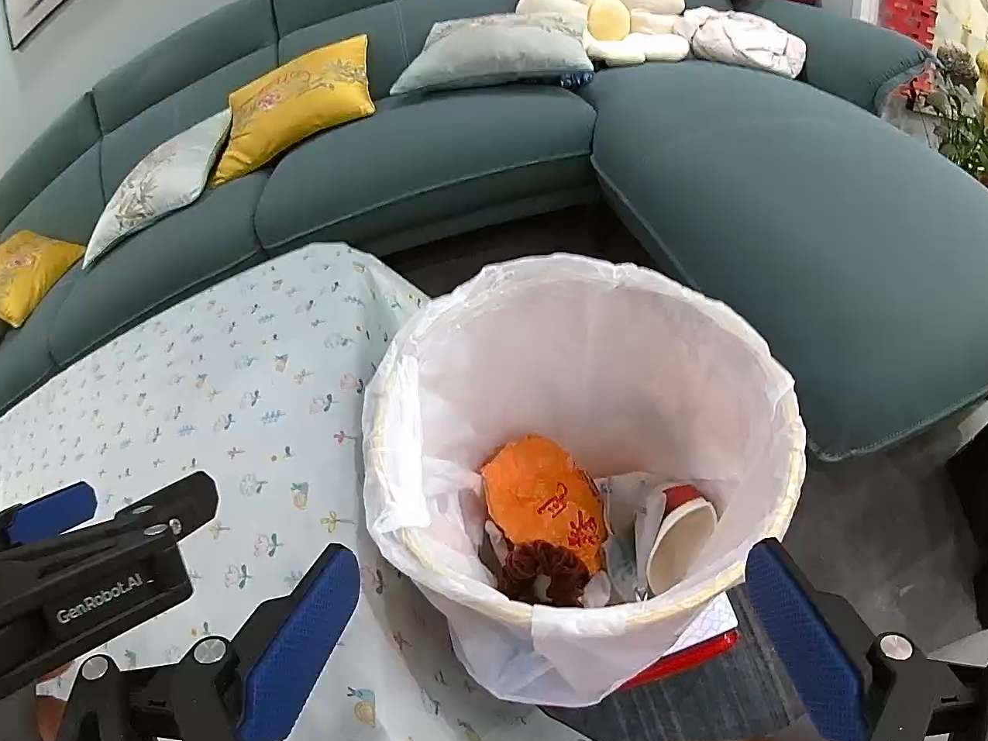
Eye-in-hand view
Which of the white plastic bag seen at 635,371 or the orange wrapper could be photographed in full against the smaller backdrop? The orange wrapper
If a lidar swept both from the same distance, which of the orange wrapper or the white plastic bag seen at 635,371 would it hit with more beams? The white plastic bag
